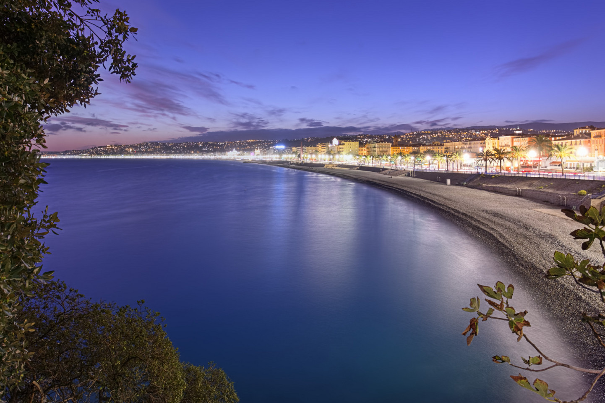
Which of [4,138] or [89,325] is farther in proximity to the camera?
[89,325]

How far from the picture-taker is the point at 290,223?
4066 cm

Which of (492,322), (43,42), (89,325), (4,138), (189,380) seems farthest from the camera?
(492,322)

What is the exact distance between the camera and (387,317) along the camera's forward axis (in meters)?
17.8

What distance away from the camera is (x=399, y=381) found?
13.2 metres

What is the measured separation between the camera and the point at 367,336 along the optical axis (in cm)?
1615

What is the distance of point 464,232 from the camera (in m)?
32.6

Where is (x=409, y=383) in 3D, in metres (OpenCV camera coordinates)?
(3.82, 6.51, 13.07)

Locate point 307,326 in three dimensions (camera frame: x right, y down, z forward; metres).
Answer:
(0.24, 5.95, 17.14)

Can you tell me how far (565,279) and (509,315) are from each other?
826 inches

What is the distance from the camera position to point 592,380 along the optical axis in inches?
475

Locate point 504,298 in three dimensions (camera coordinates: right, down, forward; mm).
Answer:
(9707, 4652, 17518)

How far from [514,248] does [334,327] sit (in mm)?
15954

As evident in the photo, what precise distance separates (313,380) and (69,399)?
935cm

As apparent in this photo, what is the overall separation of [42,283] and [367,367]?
1129 centimetres

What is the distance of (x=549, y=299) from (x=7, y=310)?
66.6 feet

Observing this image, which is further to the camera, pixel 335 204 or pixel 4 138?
pixel 335 204

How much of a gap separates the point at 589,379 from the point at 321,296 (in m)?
11.6

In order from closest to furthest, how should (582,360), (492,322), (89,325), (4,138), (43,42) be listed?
(4,138)
(43,42)
(89,325)
(582,360)
(492,322)

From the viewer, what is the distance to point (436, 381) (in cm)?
1302

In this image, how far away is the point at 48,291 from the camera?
7610mm

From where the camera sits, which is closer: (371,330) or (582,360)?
(582,360)

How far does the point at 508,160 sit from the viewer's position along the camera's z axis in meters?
75.9
